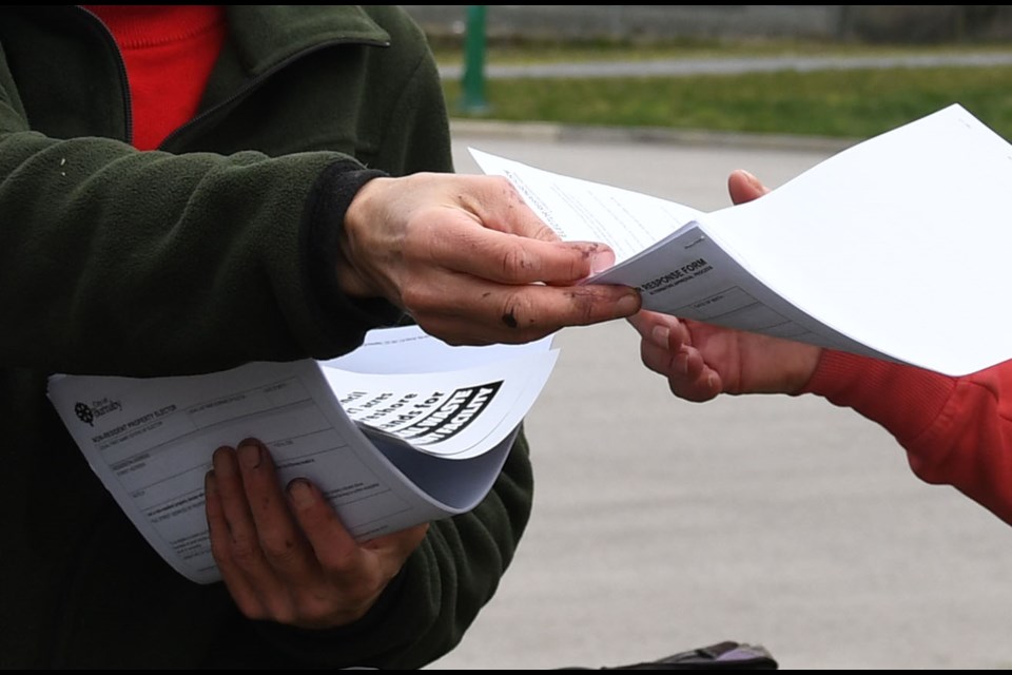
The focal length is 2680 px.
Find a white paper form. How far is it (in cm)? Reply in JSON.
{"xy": [298, 439], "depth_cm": 142.3}
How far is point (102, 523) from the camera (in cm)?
154.8
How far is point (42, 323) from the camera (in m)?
1.337
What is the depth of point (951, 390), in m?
1.742
